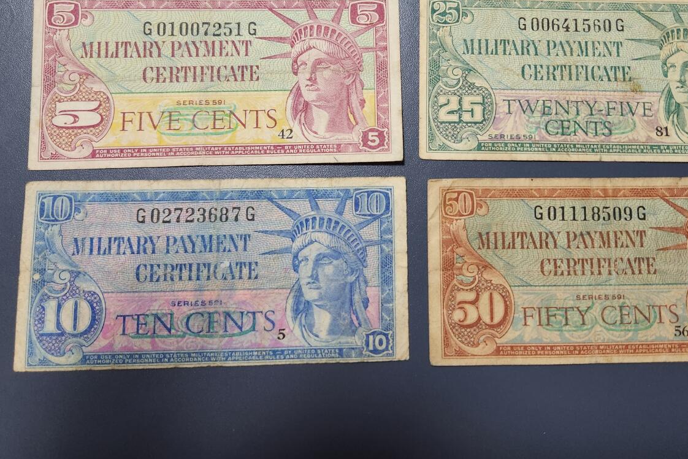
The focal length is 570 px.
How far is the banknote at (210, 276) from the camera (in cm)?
16.4
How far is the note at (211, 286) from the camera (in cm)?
16.4
